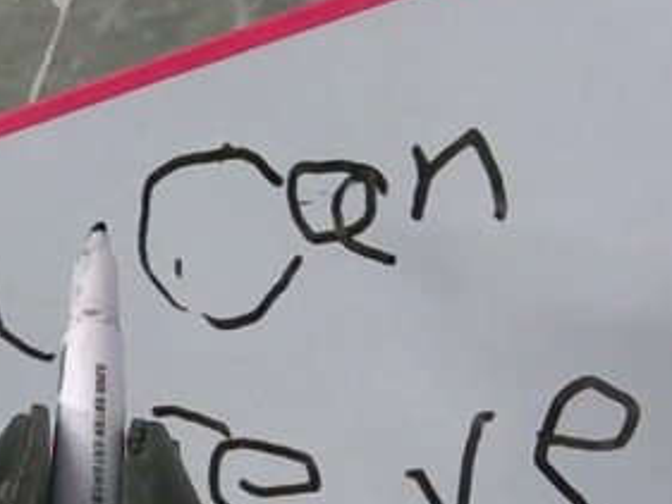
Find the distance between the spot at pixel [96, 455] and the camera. 12.9 cm from the camera.
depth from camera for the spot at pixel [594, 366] The depth is 27.9 cm.
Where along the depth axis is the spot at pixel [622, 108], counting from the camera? Looks like 26.4 cm.
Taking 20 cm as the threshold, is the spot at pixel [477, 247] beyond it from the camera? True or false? True.
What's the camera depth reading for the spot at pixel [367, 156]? 26.9 cm, roughly.
